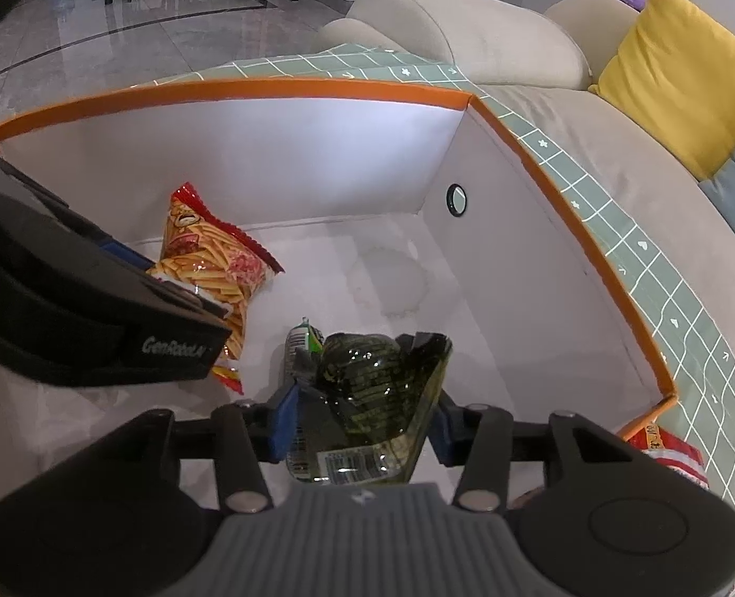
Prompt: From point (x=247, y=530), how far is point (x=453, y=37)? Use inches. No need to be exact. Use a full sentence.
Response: A straight line from point (x=247, y=530) to point (x=453, y=37) would be 28 in long.

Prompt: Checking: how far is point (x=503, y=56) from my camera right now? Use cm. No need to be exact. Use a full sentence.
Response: Measured from the camera, point (x=503, y=56) is 61 cm away.

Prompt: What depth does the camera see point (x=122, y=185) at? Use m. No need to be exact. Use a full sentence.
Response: From the viewpoint of this photo, point (x=122, y=185) is 0.19 m away.

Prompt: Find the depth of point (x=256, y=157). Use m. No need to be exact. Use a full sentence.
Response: Looking through the camera, point (x=256, y=157) is about 0.22 m away.

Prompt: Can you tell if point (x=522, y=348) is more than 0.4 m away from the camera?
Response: No

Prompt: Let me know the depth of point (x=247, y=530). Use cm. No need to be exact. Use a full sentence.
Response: Point (x=247, y=530) sits 5 cm from the camera.

